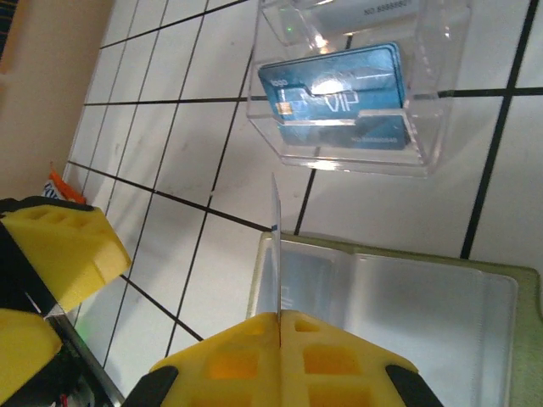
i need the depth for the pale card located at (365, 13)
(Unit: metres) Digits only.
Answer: 0.176
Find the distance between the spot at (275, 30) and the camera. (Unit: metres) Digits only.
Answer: 0.214
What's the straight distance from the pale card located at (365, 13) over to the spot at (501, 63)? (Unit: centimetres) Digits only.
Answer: 7.2
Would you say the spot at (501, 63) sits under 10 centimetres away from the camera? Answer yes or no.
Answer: no
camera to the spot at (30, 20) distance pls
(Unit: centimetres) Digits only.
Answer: 55.2
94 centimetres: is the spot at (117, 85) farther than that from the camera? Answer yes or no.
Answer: no
